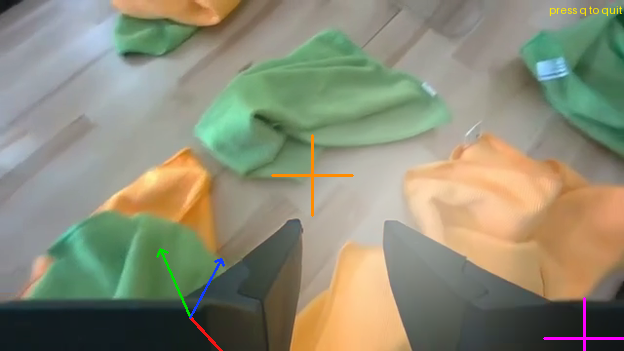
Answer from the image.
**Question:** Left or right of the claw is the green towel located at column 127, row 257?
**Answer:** Left.

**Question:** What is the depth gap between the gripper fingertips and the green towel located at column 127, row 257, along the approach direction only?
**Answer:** Approx. 10.9 cm.

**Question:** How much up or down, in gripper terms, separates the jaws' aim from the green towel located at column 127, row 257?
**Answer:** Down by 8.4 cm.

